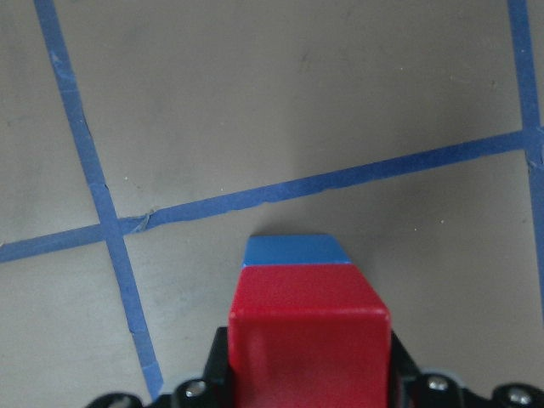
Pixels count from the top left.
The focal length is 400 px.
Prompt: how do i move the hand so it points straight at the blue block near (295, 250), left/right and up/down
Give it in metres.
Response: Left: 0.001 m / up: 0.032 m

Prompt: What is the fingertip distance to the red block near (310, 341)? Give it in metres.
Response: Roughly 0.039 m

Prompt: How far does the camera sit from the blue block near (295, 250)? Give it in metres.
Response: Roughly 0.191 m

